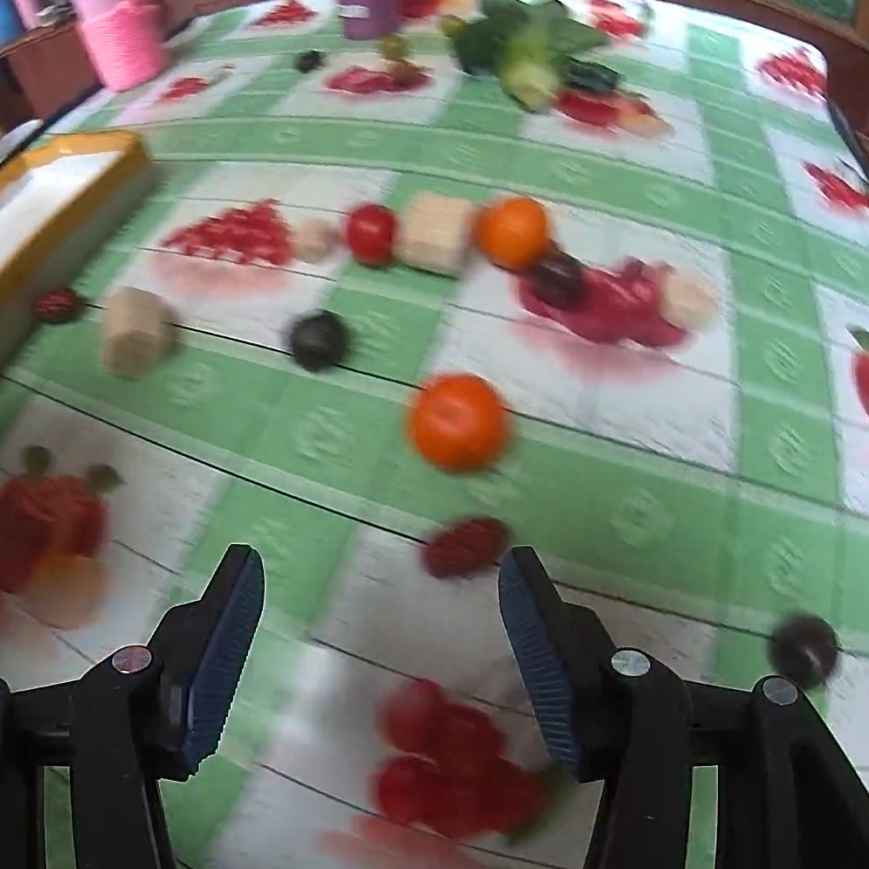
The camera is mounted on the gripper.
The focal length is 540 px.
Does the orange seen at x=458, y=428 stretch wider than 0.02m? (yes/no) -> yes
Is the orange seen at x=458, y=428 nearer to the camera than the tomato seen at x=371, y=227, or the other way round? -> the orange
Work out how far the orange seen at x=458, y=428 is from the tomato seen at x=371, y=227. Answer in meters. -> 0.111m
